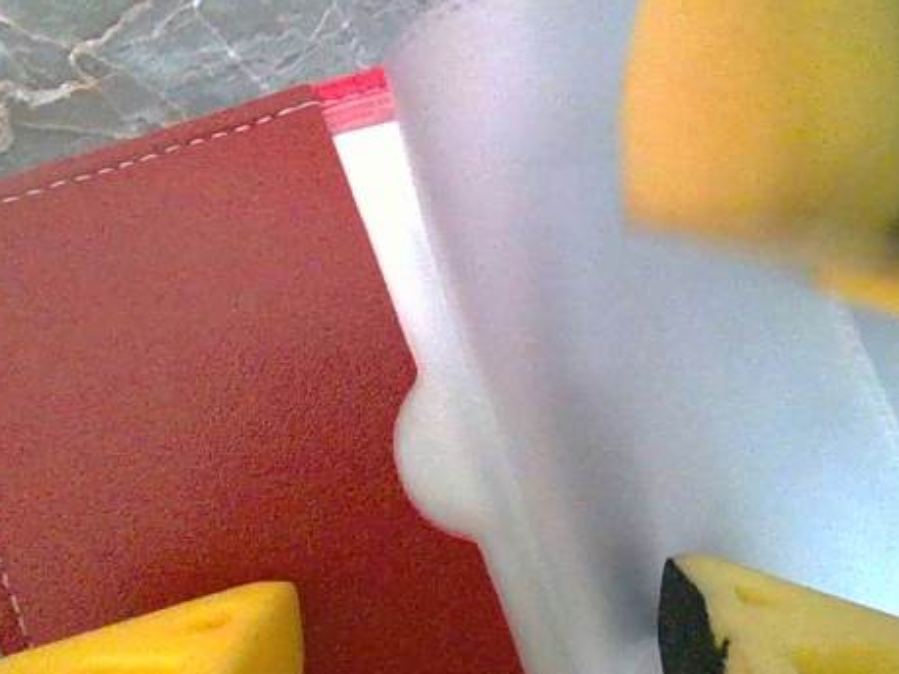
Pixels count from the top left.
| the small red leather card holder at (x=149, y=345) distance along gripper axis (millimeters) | 14 |
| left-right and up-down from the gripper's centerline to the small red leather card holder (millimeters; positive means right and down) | (-41, -27) |
